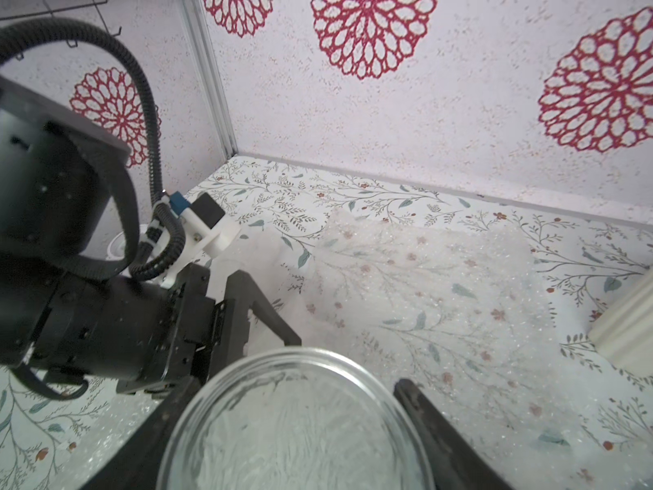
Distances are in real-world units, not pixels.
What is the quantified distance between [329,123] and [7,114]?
0.58 metres

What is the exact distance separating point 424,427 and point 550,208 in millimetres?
594

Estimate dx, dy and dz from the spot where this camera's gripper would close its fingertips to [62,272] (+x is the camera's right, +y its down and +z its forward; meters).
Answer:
(-0.124, -0.036, 0.029)

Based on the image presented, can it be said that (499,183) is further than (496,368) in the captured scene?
Yes

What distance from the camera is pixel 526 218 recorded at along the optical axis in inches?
19.38

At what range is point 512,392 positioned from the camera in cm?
30.9

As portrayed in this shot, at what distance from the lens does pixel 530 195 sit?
54.4 cm

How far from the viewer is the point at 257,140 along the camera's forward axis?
2.362 ft

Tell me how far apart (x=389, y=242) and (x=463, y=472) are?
415mm

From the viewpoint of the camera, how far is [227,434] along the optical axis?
0.08 m

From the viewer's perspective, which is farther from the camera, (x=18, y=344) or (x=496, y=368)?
(x=496, y=368)

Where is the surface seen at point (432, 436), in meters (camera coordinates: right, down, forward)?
(0.024, 0.042, 0.069)

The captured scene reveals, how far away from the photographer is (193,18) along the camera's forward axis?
558mm

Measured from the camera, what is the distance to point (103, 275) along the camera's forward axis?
13.6cm

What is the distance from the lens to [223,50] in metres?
0.60

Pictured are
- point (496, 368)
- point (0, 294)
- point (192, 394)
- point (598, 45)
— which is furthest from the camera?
point (598, 45)

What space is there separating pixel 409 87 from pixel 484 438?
49.5 cm

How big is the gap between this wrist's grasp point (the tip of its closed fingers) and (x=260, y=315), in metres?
0.10

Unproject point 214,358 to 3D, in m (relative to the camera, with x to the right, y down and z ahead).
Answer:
(-0.064, 0.060, 0.150)

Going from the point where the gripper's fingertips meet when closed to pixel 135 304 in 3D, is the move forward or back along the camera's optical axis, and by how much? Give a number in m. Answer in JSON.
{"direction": "forward", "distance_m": 0.053}

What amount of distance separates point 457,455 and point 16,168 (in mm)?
171

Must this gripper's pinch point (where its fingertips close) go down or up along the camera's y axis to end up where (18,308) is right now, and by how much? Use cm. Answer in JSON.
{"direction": "up", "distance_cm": 2.1}

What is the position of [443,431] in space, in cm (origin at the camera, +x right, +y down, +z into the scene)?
(2.7, 4.1, 7.0)

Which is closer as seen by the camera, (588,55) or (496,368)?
(496,368)

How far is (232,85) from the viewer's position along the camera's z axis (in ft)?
2.12

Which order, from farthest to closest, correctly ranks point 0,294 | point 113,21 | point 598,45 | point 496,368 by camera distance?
point 113,21 > point 598,45 > point 496,368 > point 0,294

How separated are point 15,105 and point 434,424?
6.75 inches
